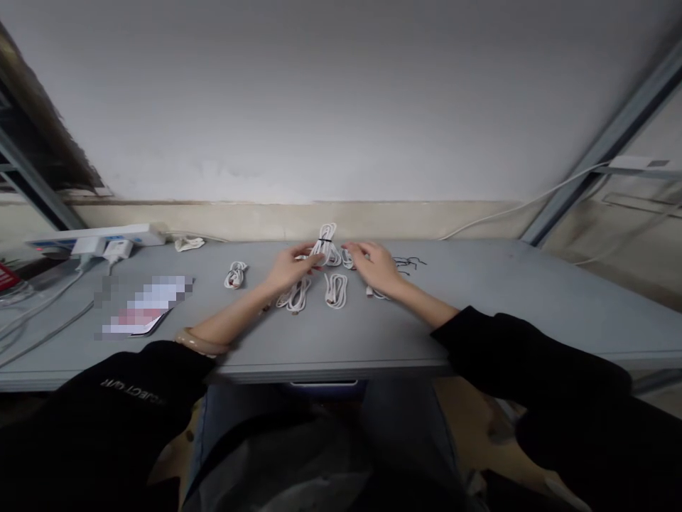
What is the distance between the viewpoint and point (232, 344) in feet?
0.875

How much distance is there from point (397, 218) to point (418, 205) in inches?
2.51

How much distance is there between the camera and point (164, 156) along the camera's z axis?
0.419 metres

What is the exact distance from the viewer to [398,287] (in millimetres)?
310

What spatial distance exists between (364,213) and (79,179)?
62.9 cm

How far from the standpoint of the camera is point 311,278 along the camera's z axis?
40.8 centimetres

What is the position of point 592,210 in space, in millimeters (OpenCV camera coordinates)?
(615, -148, 627)

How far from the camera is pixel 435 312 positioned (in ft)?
0.957

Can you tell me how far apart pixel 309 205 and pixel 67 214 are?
53.9 cm

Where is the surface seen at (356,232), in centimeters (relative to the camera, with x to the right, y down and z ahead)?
(3.9, -8.4, 60.4)

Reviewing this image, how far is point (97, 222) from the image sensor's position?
0.459 m

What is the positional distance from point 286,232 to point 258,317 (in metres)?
0.316

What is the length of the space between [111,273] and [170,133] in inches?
15.01

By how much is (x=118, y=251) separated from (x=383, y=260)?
1.799 feet

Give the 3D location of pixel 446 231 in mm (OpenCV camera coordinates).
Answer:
(280, -87, 636)

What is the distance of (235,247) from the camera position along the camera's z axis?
52.9 cm

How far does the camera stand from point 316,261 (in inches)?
14.20

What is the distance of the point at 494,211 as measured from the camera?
0.601 meters

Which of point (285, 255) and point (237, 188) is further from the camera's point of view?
point (237, 188)
